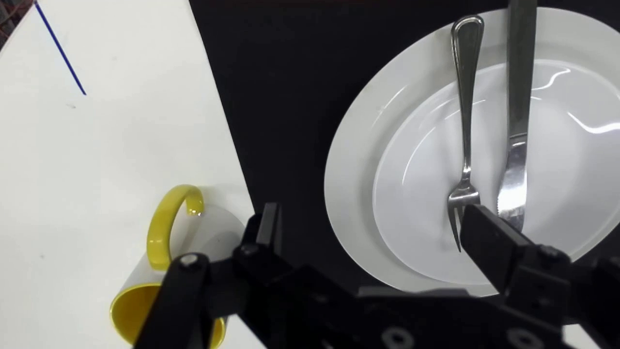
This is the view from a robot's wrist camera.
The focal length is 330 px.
From the camera's point of view, how much farther is pixel (x=28, y=214) than the fork at (x=466, y=121)? (Unit: m)
0.088 m
From the camera's point of view, how much farther is pixel (x=290, y=237) than pixel (x=174, y=46)? (Unit: m)
0.077 m
From the camera's point of view, how much farther is pixel (x=403, y=177) than pixel (x=510, y=98)? (Unit: m)
0.043 m
